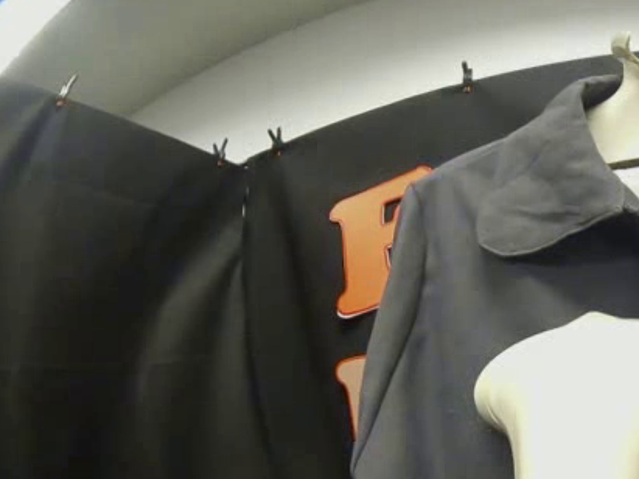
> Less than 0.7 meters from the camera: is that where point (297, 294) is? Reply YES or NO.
NO
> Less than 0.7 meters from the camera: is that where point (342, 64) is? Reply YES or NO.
NO
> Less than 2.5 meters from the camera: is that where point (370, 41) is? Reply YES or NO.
YES
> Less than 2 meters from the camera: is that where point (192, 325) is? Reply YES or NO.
YES
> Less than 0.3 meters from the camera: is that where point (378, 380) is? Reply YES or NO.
YES
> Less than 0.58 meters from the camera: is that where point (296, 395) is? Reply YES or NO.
NO
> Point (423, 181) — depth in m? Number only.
0.344
